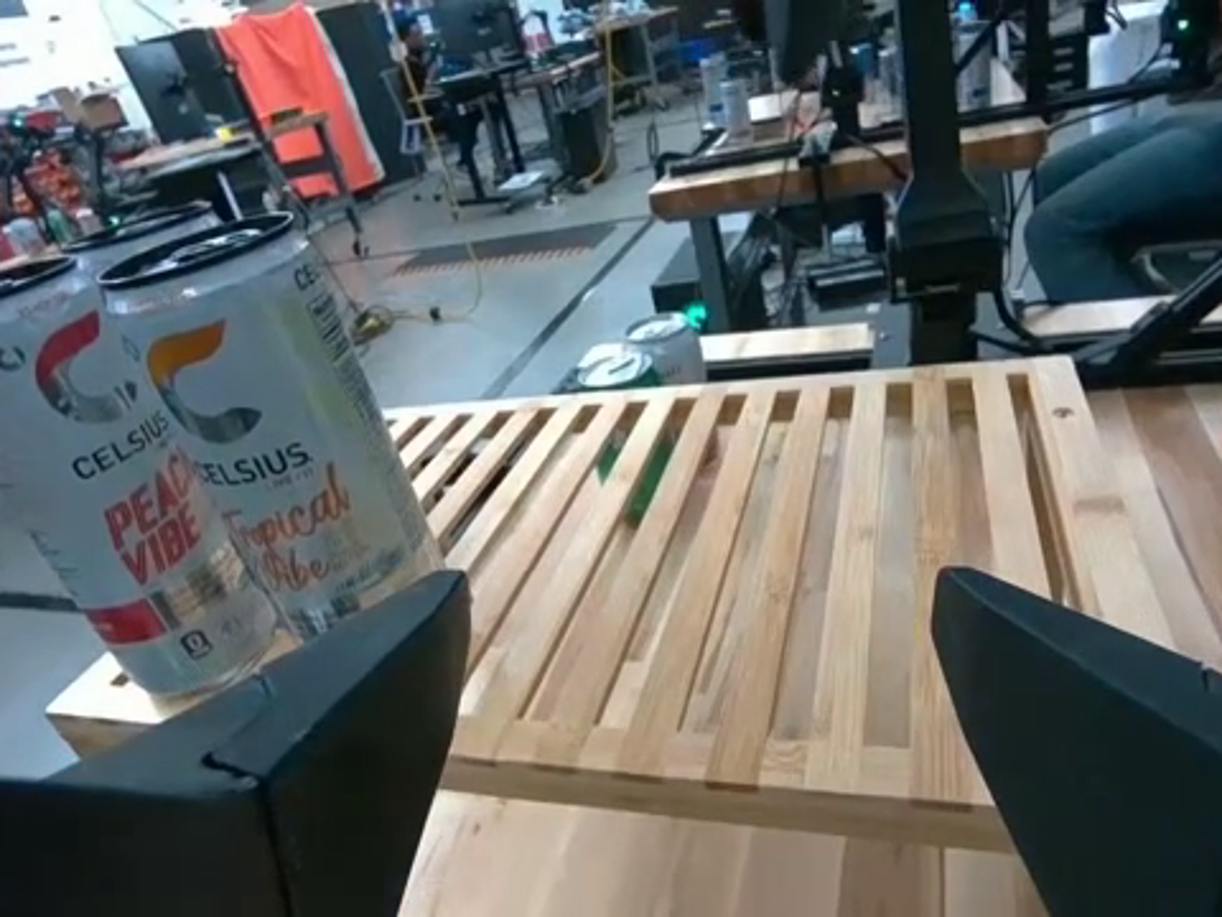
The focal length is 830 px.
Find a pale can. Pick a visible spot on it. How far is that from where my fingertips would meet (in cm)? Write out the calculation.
Where the fingertips would meet: pixel (710, 610), depth ≈ 11.0 cm
Pale can: pixel (225, 296), depth ≈ 21.6 cm
Ahead = object depth − fingertip depth = 21.6 − 11.0 = 10.6 cm
Right of the fingertips ≈ -11.8 cm
Down from the fingertips ≈ -6.4 cm
Distance = √(ahead² + right² + down²) = √(10.6² + (-11.8)² + (-6.4)²) = 17.1 cm
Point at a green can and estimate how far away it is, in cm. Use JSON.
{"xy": [614, 368], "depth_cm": 61.5}
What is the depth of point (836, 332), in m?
0.881
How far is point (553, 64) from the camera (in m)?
5.444
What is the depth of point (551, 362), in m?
3.181
